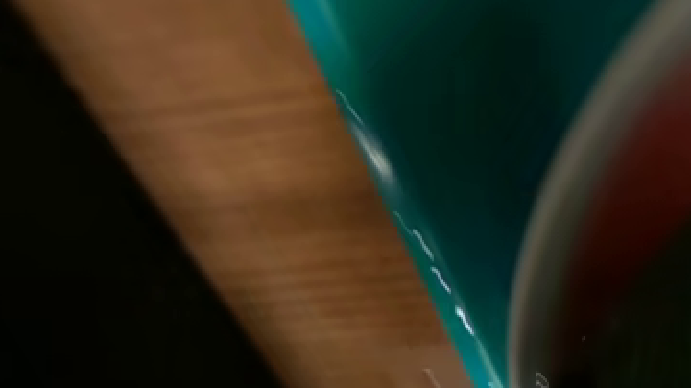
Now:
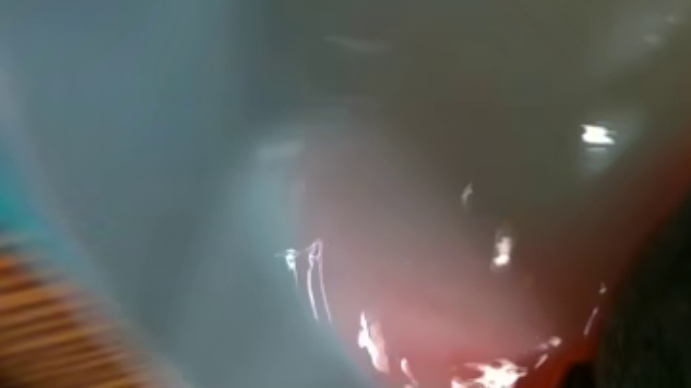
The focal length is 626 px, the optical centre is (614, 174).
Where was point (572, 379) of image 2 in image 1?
on the gripper
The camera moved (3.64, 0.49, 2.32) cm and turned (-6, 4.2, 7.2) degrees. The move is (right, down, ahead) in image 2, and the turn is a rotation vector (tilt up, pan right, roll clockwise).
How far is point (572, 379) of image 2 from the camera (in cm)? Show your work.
Match in image 1: it moves with the camera, so can't triangulate
Depth by eye: about 8.7 cm
